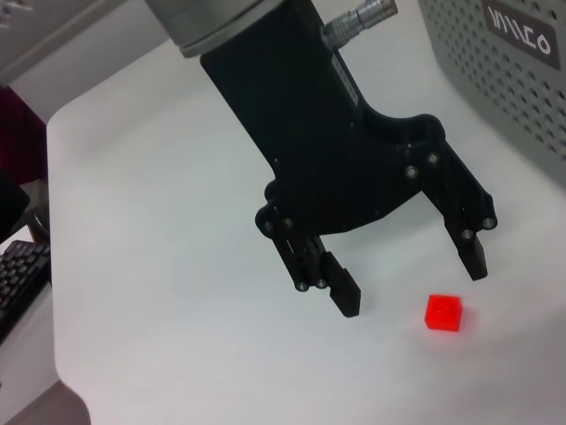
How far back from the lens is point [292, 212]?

22.2 centimetres

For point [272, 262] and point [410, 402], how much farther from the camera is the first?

9.7 centimetres

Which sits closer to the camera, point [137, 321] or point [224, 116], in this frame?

Point [137, 321]

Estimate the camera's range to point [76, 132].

61.0 centimetres

